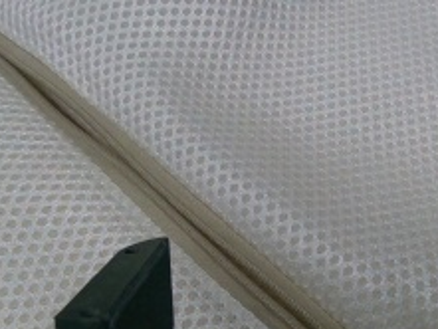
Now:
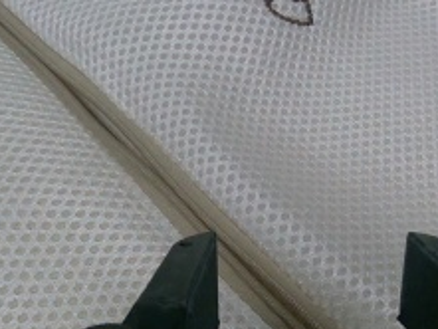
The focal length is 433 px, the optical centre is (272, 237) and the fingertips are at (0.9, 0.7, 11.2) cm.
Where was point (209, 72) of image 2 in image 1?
[171, 49]
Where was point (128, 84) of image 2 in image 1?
[87, 68]
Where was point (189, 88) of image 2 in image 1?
[151, 67]
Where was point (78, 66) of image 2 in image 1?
[34, 53]
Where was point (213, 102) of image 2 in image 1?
[177, 80]
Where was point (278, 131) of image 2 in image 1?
[250, 107]
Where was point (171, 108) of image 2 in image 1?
[134, 90]
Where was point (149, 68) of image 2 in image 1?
[108, 50]
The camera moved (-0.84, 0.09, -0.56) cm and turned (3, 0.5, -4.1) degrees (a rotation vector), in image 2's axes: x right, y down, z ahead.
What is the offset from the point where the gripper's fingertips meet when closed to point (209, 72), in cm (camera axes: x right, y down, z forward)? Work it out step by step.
In image 1: (171, 49)
Lens distortion: small
With the camera's turn undone = (171, 49) rotated by (-3, -0.5, 4.1) degrees = (182, 68)
Disparity in x = 182 - 209 = -27 px
Pixels from centre = 182 - 272 = -90 px
Depth = (focal length × move right - pixels from centre × move ahead) / disparity = (433 × (-0.84) - (-90) × (-0.56)) / (-27) = (-363.72 - 50.4) / (-27) = -414.12 / (-27) = 15.3 cm
Right of the camera = (x - centre x) × depth / focal length = (209 - 272) × 15.3 / 433 = -2.2 cm
Down from the camera = (y - centre y) × depth / focal length = (72 - 237) × 15.3 / 433 = -5.8 cm
Offset = (right, down, depth) - fingertips = (-2.2, -5.8, 15.3) - (0.9, 0.7, 11.2) = (-3.1, -6.5, 4.1) cm
Would the fingertips close on that exact spot? no
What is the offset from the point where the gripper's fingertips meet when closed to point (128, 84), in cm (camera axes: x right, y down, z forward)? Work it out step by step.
In image 1: (87, 68)
Lens distortion: small
With the camera's turn undone = (87, 68) rotated by (-3, -0.5, 4.1) degrees = (98, 80)
Disparity in x = 98 - 128 = -30 px
Pixels from centre = 98 - 272 = -174 px
Depth = (focal length × move right - pixels from centre × move ahead) / disparity = (433 × (-0.84) - (-174) × (-0.56)) / (-30) = (-363.72 - 97.44) / (-30) = -461.16 / (-30) = 15.4 cm
Right of the camera = (x - centre x) × depth / focal length = (128 - 272) × 15.4 / 433 = -5.1 cm
Down from the camera = (y - centre y) × depth / focal length = (84 - 237) × 15.4 / 433 = -5.4 cm
Offset = (right, down, depth) - fingertips = (-5.1, -5.4, 15.4) - (0.9, 0.7, 11.2) = (-6.0, -6.1, 4.2) cm
Would the fingertips close on that exact spot? no
